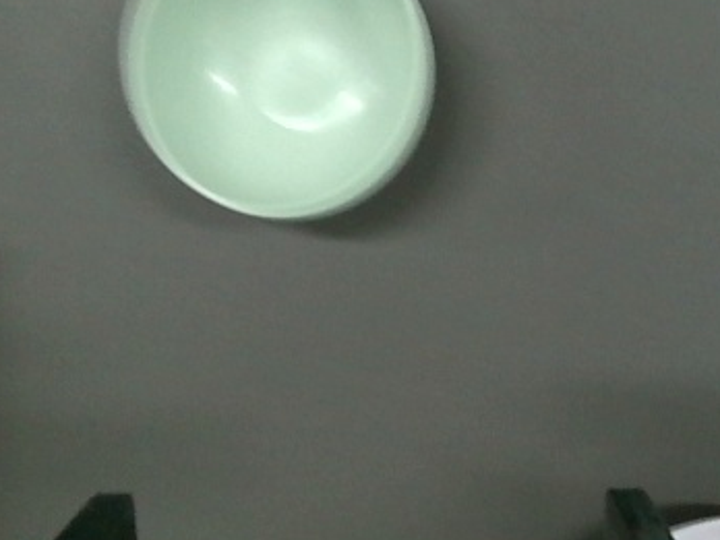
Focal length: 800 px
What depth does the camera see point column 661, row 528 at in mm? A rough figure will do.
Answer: 130 millimeters
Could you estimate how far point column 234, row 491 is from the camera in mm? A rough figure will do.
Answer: 450 millimeters
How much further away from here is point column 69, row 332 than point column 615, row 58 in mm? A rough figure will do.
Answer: 59 millimeters
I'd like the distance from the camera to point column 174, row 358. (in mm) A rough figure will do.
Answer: 443 millimeters
